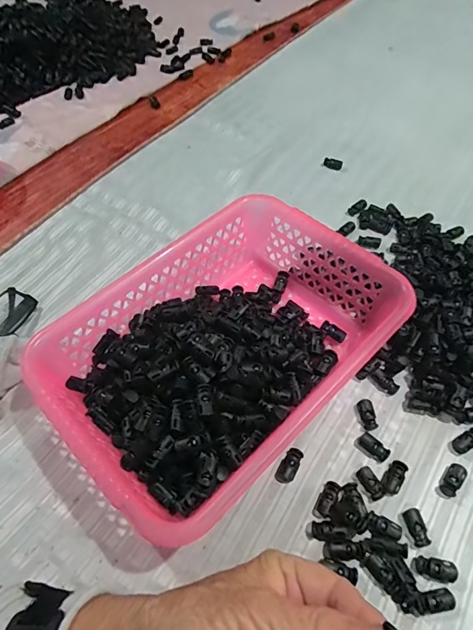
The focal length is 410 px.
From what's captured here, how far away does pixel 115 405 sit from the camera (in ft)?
1.149

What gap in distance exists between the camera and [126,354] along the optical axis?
1.176 ft

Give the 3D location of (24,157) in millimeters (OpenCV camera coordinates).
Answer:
(-338, -251, 661)

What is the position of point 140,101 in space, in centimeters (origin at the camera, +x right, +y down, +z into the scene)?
(-17.5, -39.0, 75.7)

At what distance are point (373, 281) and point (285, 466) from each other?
19.0 centimetres

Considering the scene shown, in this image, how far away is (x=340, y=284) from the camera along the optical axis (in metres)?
0.428

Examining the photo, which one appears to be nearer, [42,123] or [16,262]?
[16,262]

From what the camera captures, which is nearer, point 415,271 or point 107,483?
point 107,483

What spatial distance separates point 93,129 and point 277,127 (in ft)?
1.026

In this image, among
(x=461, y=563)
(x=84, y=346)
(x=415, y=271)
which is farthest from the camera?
(x=415, y=271)

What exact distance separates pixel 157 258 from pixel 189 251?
3.7 cm

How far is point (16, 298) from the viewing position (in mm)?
465

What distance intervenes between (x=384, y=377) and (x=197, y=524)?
224 millimetres

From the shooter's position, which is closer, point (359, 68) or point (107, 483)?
point (107, 483)

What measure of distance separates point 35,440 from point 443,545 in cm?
35.8

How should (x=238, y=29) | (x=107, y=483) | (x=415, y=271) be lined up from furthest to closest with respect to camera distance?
(x=238, y=29), (x=415, y=271), (x=107, y=483)

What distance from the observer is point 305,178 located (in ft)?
1.956

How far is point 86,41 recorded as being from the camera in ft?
2.688

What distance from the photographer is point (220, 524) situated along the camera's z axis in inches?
13.26

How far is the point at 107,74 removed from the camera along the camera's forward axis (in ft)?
2.650

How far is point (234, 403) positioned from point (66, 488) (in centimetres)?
16.9

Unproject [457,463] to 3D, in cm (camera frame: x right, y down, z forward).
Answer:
(19.0, 12.8, 35.7)

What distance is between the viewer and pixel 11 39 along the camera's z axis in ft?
2.539
